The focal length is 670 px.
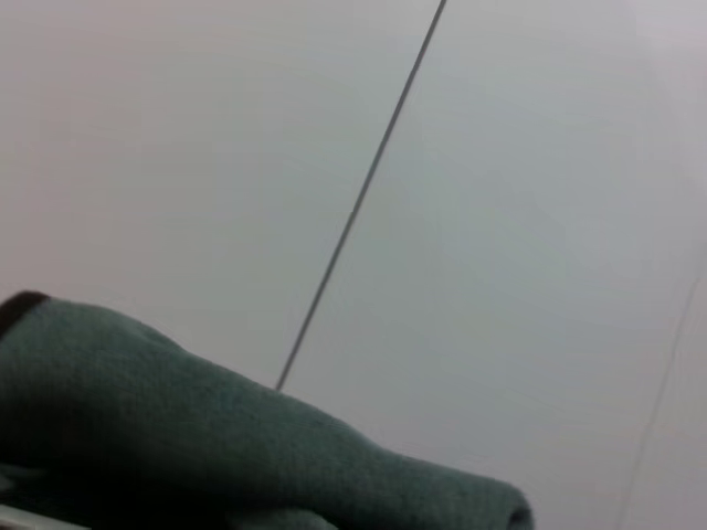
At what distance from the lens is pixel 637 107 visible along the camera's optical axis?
2.097 ft

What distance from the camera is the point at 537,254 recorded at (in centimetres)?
57.7

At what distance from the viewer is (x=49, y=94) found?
39.2 centimetres

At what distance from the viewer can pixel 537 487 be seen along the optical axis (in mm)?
579

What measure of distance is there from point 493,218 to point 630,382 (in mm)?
220

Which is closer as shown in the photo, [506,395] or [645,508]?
[506,395]

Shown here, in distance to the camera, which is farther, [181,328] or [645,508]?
[645,508]

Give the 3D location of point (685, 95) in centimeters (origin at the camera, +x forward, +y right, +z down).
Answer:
(67.3, 33.5, -17.2)

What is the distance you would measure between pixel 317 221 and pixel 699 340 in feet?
1.437

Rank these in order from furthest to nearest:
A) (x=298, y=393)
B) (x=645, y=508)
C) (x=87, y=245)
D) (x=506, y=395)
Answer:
(x=645, y=508) > (x=506, y=395) > (x=298, y=393) > (x=87, y=245)

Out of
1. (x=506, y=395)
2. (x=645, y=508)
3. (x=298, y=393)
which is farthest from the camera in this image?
(x=645, y=508)

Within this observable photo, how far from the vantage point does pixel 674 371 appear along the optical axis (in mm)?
662

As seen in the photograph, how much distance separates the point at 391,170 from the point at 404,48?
0.095 m

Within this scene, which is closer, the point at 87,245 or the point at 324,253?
the point at 87,245

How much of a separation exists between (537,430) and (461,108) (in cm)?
27.8

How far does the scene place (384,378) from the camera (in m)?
0.504

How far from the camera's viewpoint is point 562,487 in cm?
59.4

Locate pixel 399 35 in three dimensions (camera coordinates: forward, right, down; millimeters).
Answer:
(513, 40, -177)

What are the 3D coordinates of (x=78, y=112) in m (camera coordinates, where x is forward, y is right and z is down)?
(0.400, -0.158, -0.092)

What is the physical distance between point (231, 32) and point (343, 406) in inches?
10.63

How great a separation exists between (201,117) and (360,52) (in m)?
0.134

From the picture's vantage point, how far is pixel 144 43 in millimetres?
419

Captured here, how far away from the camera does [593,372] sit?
610 mm
